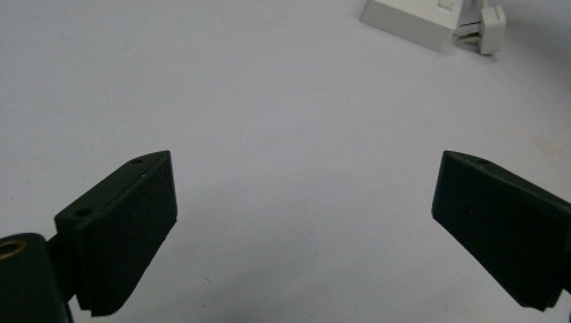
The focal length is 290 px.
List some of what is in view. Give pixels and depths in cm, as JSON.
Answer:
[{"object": "white plug", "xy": [490, 27], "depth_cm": 26.8}]

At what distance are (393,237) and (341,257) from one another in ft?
0.105

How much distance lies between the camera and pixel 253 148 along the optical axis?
172 millimetres

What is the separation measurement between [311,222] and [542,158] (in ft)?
0.602

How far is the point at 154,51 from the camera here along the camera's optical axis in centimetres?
21.3

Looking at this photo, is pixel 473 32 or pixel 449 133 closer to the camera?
pixel 449 133

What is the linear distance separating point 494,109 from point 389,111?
9.7cm

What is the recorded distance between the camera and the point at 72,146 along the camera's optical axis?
6.08 inches

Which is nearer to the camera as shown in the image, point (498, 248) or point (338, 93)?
point (498, 248)

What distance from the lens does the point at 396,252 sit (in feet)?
0.481

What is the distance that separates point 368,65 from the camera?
0.246 m

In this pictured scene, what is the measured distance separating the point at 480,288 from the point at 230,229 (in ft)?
0.409

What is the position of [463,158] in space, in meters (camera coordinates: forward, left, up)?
(0.089, -0.054, 0.001)

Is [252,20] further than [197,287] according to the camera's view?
Yes

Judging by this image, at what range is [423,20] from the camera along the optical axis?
269mm

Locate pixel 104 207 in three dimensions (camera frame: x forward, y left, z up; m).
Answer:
(0.063, 0.039, -0.010)

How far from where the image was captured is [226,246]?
13.5 cm

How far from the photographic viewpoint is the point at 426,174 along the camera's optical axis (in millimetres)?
181
